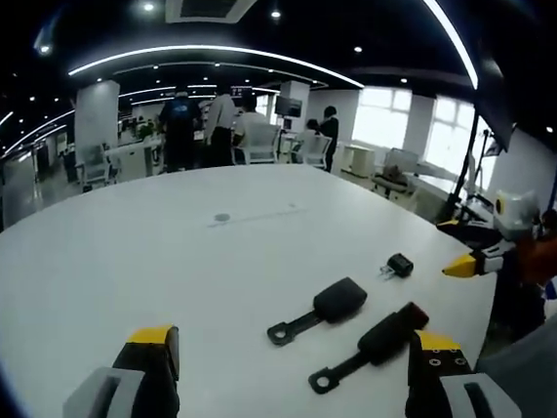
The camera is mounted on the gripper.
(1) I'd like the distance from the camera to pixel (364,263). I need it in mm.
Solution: 386
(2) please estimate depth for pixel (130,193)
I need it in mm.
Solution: 664
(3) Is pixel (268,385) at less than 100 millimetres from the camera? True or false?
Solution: false
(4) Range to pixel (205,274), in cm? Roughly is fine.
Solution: 32
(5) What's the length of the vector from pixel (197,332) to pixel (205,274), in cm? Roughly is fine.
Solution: 12
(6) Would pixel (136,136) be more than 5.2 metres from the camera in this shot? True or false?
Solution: false
